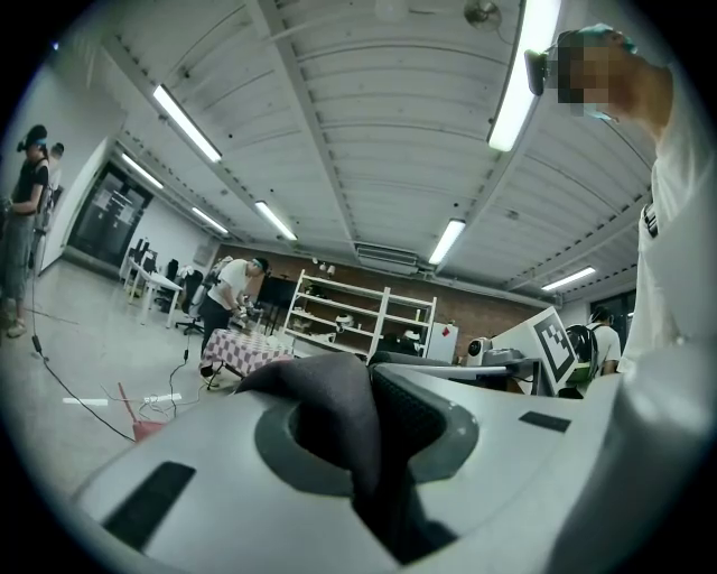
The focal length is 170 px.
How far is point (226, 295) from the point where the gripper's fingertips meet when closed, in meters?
2.097

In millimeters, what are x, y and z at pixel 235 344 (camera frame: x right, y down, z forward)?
(-1113, 559, 1249)

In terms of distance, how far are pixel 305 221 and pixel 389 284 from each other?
243.7 centimetres

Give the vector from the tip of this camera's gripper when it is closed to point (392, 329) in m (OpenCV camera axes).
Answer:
(0.677, 0.986, 3.498)

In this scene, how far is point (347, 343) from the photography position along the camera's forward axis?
3.505 metres

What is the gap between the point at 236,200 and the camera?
302.8cm

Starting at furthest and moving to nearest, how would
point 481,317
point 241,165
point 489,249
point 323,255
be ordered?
point 323,255, point 481,317, point 489,249, point 241,165

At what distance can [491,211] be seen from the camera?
1837 mm

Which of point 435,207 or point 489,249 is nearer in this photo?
point 435,207

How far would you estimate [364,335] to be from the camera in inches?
138.61

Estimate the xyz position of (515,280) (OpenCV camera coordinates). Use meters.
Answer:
(3.575, -0.021, 3.120)

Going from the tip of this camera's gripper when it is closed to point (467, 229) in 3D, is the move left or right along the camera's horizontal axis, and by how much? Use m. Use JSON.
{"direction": "right", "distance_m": 1.422}

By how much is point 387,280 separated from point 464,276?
77.60 inches

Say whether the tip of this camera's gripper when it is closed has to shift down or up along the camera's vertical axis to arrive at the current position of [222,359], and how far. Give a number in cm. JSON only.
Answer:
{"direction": "down", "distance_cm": 66.1}

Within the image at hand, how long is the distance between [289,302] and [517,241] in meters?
4.826

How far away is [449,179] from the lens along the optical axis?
165.7 centimetres

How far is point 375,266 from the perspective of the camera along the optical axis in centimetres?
407.5

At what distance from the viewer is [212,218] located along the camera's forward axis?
135.20 inches

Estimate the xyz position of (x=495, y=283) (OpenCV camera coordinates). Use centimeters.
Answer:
(342.7, 3.4, 366.5)

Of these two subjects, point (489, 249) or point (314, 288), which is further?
point (314, 288)

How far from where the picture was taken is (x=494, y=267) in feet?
10.022

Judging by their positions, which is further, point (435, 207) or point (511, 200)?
point (435, 207)

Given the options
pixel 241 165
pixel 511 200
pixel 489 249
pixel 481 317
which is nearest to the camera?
pixel 511 200

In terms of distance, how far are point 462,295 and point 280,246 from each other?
520.2 cm

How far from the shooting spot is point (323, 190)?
2411 millimetres

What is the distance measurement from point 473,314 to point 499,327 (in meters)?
0.784

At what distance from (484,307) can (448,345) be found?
5.200 ft
